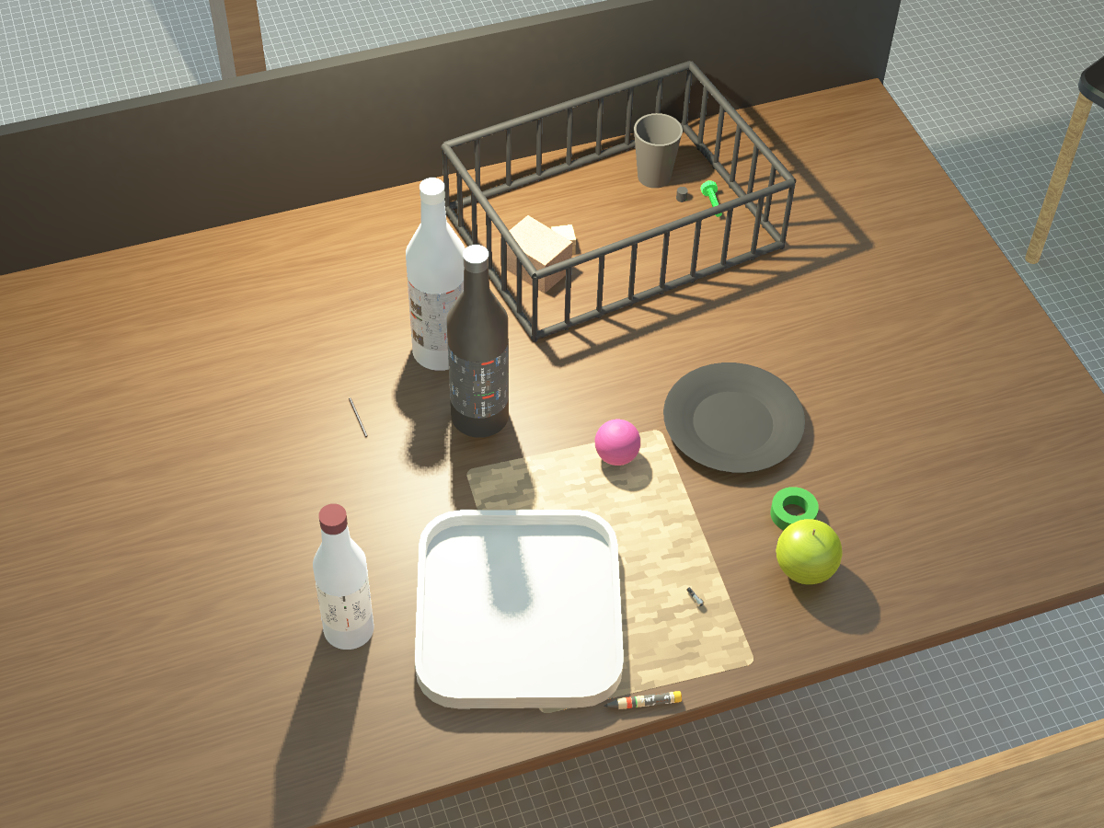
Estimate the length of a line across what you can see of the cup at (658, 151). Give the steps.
Real size ≈ 10.6 cm
Endpoints: (658, 113), (658, 187)
Apparent size = 187 − 113 = 74 px
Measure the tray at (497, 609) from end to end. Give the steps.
Real size ≈ 24.2 cm
Endpoints: (417, 609), (620, 609)
Apparent size = 620 − 417 = 203 px
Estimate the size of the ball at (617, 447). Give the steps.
Real size ≈ 5.7 cm
Endpoints: (617, 419), (617, 465)
Apparent size = 465 − 419 = 46 px
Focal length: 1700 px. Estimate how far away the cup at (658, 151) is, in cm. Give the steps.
Depth = focal length × real size ÷ apparent size = 1700 × 10.6 ÷ 74 = 243.5 cm
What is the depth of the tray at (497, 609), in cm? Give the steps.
Depth = focal length × real size ÷ apparent size = 1700 × 24.2 ÷ 203 = 202.7 cm
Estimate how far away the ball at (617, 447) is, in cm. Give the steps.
Depth = focal length × real size ÷ apparent size = 1700 × 5.7 ÷ 46 = 210.7 cm
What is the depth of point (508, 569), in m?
2.082
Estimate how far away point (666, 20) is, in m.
2.442
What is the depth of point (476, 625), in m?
2.031
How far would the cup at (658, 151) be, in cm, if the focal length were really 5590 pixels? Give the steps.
Depth = focal length × real size ÷ apparent size = 5590 × 10.6 ÷ 74 = 800.7 cm
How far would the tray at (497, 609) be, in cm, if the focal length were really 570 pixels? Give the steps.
Depth = focal length × real size ÷ apparent size = 570 × 24.2 ÷ 203 = 68.0 cm
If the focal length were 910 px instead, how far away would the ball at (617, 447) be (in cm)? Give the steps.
Depth = focal length × real size ÷ apparent size = 910 × 5.7 ÷ 46 = 112.8 cm
